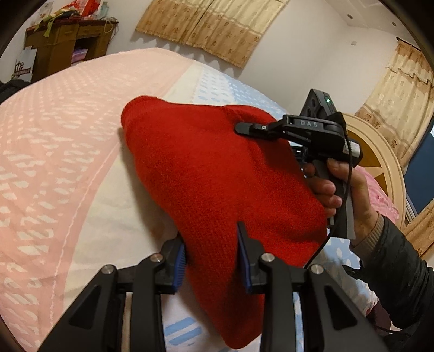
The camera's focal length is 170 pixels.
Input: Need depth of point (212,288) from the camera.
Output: 89 millimeters
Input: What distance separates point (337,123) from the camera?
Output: 138 millimeters
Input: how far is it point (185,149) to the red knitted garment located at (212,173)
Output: 27 millimeters
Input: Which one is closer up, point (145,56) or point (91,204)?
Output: Point (91,204)
